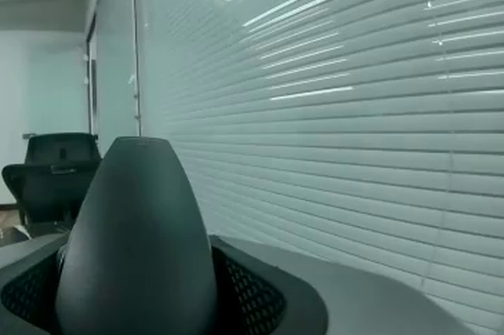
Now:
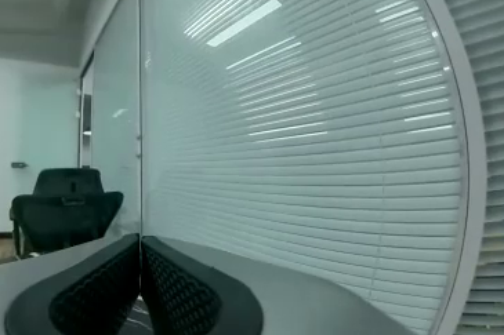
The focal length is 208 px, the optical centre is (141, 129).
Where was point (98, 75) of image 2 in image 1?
[100, 37]
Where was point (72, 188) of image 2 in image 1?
[61, 155]
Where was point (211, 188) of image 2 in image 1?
[211, 152]
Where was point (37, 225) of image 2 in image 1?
[31, 194]
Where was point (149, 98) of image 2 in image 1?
[145, 51]
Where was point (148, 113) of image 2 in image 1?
[144, 69]
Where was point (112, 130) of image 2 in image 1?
[113, 92]
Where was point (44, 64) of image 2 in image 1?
[48, 32]
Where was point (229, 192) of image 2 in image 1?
[232, 157]
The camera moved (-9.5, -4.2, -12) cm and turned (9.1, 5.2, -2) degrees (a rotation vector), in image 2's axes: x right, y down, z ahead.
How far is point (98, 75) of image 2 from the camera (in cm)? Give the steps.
Same point in image 1: (100, 37)
Lens distortion: too large to triangulate
Depth ≈ 201.2 cm
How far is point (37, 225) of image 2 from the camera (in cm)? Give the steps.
Same point in image 1: (31, 194)
Lens distortion: too large to triangulate
Depth ≈ 85.0 cm
